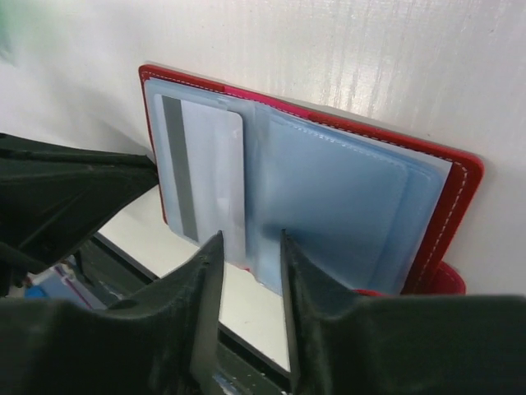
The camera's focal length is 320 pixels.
How far must the arm move sideways so the gripper is aligned with the red cover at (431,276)? (Unit: centimetres) Format: JSON Count right as positive.
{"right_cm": 6.5}
